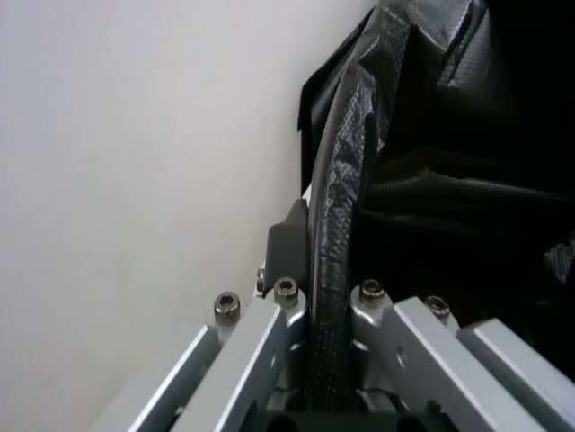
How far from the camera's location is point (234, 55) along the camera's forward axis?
1.173 feet

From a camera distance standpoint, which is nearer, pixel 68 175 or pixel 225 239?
pixel 68 175

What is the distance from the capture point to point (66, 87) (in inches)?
12.42

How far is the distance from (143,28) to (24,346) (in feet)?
1.124

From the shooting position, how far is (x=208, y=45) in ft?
1.135

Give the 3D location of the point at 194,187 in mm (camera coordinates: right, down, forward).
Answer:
(-120, -32, 388)

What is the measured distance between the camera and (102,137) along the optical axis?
13.35 inches

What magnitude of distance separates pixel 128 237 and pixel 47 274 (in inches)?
3.99

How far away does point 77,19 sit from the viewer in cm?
30.3

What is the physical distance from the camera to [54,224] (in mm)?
348

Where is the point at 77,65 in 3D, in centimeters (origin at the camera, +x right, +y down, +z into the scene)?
(-22.5, -12.6, 31.3)

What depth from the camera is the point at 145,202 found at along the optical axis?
37.4 cm

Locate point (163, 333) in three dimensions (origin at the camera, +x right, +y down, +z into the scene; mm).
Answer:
(-181, 128, 432)

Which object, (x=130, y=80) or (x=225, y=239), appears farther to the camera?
(x=225, y=239)

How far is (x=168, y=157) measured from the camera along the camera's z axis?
36.7cm

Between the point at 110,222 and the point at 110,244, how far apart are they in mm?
23

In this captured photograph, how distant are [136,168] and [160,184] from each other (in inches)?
1.24

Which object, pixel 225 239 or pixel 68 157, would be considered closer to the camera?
pixel 68 157

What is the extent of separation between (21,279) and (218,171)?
10.22 inches

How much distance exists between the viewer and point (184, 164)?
375 mm

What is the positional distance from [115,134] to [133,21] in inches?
3.86
